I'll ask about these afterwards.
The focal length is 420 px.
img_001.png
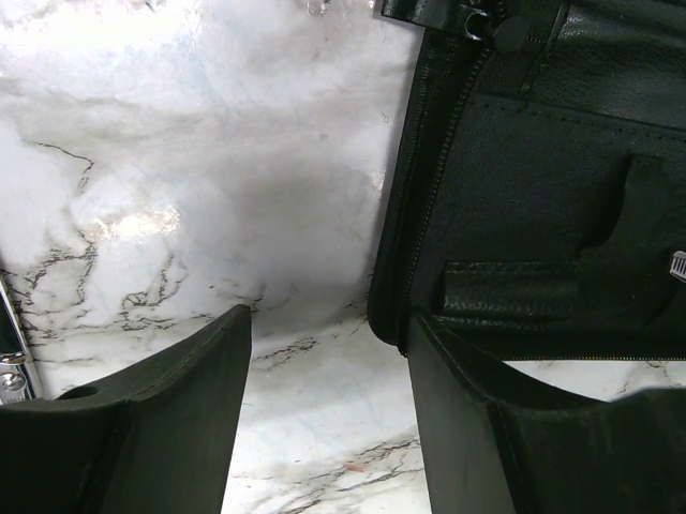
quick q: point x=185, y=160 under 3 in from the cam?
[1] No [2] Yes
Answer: 1
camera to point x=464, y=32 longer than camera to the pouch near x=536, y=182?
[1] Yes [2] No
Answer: 2
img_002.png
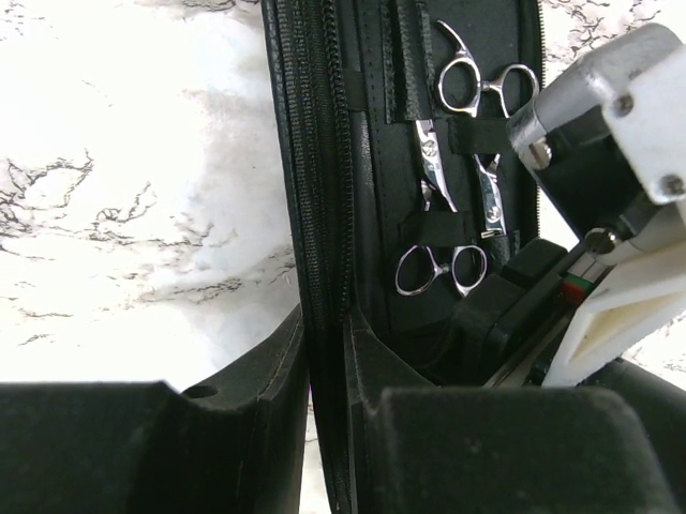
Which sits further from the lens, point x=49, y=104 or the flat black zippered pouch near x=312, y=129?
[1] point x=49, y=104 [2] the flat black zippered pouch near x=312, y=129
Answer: 1
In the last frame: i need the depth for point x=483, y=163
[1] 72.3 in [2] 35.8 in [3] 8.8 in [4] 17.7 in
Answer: 3
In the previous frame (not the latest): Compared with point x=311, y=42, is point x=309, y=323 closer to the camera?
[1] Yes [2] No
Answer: 2
